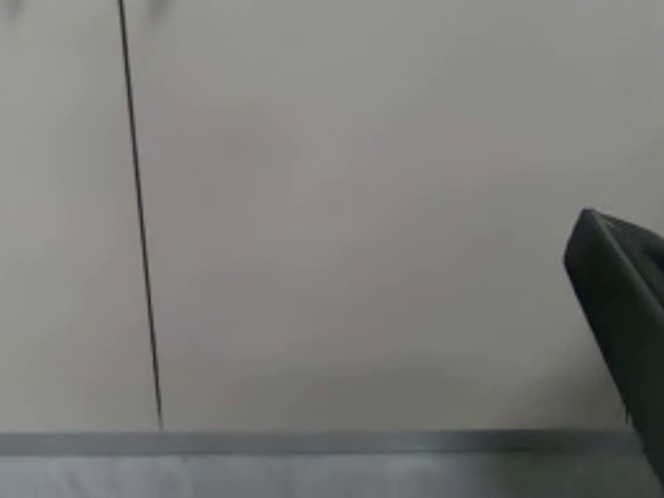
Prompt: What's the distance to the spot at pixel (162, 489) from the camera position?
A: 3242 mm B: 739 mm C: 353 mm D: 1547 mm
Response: B: 739 mm

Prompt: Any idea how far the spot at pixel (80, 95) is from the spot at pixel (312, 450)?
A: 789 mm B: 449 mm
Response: B: 449 mm

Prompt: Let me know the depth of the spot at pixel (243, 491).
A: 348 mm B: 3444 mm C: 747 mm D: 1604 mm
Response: C: 747 mm

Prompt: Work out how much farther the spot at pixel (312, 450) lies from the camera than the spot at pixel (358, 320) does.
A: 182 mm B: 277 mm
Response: A: 182 mm

